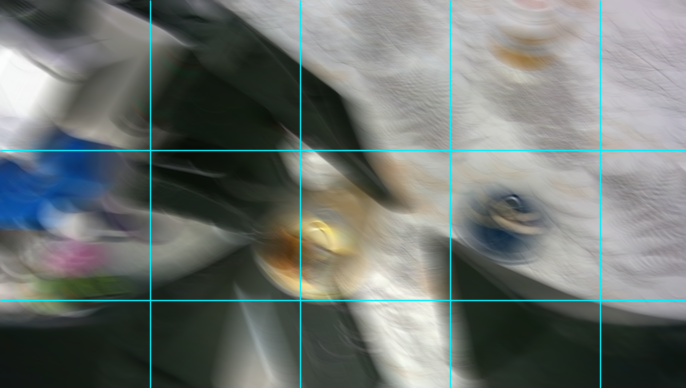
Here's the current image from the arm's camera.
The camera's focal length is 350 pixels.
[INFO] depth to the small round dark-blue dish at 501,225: 37.3 cm
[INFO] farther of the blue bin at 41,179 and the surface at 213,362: The blue bin at 41,179
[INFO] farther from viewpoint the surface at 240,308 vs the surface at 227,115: The surface at 227,115
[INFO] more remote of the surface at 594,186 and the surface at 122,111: The surface at 594,186
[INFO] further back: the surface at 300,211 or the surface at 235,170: The surface at 235,170
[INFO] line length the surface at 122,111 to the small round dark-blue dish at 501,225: 35.1 cm
